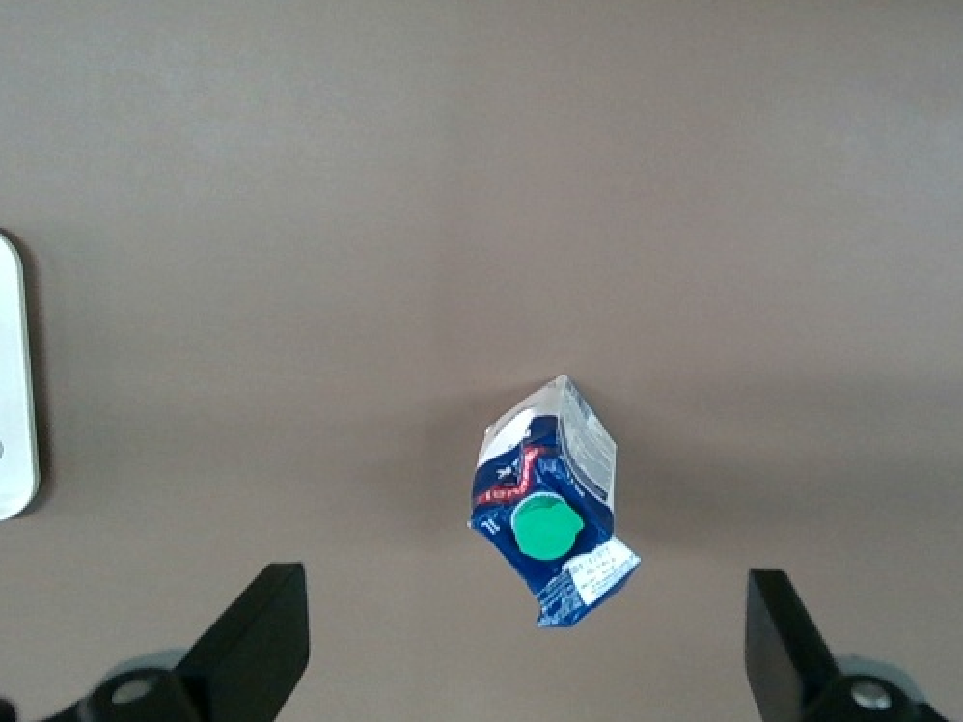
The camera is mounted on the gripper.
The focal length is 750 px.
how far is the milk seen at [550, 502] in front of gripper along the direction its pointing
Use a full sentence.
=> The axial distance from the jaws to the milk seen at [550, 502] is 20.3 cm.
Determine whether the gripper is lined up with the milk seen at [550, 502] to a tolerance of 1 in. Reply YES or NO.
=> NO
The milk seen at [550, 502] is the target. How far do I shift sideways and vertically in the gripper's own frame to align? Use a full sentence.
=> To line the gripper up with the milk seen at [550, 502] in its own frame, it should move 0.3 cm left and 5.7 cm down.
